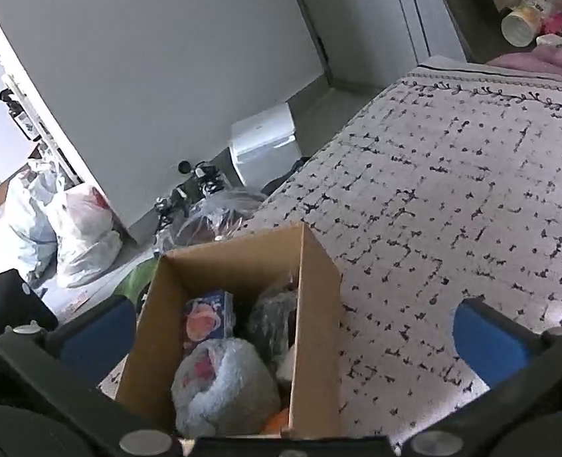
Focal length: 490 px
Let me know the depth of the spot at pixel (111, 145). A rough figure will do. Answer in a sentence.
Its depth is about 140 centimeters.
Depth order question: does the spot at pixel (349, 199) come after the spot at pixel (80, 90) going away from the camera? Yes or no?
No.
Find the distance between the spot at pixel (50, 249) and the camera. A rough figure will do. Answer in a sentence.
It's 159 centimeters away.
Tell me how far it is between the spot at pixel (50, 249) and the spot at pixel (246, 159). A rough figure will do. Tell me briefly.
Just about 76 centimeters.
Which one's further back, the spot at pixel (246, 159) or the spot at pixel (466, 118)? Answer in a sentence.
The spot at pixel (246, 159) is further away.
